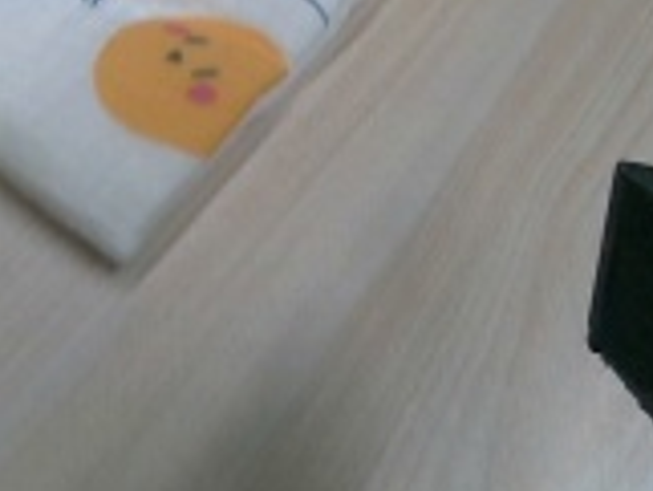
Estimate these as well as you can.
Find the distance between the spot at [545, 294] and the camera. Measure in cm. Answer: around 16.9 cm
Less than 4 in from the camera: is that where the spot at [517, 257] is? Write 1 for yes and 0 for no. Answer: 0
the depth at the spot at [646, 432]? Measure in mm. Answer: around 162 mm
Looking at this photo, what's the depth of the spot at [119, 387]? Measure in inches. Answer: around 5.7 in
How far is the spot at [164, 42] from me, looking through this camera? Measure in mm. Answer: around 162 mm
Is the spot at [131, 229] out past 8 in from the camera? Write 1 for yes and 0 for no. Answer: 0
